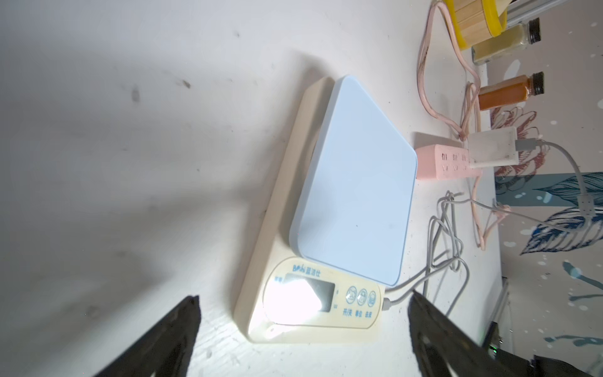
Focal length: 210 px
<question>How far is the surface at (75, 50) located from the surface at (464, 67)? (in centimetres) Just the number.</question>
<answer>59.8</answer>
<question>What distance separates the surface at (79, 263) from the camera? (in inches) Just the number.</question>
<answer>3.5</answer>
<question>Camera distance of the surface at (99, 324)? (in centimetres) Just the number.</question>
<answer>9.1</answer>
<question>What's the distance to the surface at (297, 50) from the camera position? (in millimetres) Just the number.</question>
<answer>166</answer>
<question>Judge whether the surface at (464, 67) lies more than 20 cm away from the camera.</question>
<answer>Yes</answer>
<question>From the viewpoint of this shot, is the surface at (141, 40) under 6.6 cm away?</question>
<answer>No</answer>
